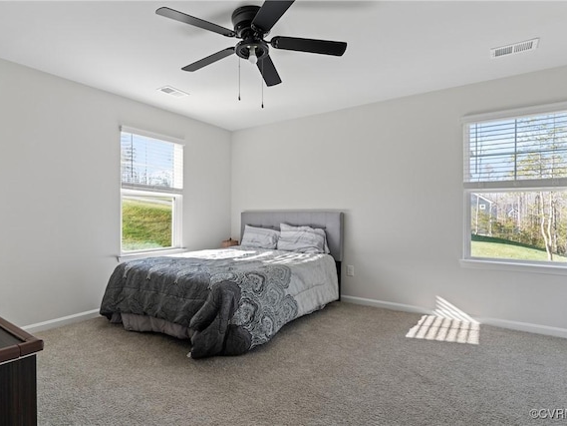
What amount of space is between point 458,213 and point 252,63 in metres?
2.65

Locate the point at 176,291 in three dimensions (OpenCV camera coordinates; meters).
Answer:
(-0.92, 0.67, 2.84)

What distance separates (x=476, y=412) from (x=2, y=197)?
13.1 feet

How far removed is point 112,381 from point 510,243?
379 centimetres

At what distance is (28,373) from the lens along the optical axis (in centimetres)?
82

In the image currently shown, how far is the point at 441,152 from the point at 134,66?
10.9ft

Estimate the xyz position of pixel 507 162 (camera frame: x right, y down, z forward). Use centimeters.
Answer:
(228, -52, 348)

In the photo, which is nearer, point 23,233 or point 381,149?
point 23,233

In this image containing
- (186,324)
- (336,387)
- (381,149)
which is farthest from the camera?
(381,149)

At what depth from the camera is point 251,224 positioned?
5170 mm

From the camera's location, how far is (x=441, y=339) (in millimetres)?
3085

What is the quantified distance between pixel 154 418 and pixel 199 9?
2.58 m

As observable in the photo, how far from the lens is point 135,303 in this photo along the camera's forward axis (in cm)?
305

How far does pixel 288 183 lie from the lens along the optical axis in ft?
16.1

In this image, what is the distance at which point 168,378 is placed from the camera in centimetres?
227

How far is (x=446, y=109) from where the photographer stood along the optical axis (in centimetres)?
377

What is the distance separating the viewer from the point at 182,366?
2442 millimetres

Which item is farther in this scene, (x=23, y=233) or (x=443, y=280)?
(x=443, y=280)

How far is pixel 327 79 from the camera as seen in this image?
11.4ft

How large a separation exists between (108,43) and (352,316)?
3.52 m

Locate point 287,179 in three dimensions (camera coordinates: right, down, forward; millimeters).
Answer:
(54, -500, 4930)

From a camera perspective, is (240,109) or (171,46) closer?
(171,46)

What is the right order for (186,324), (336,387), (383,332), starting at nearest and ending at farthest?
(336,387)
(186,324)
(383,332)
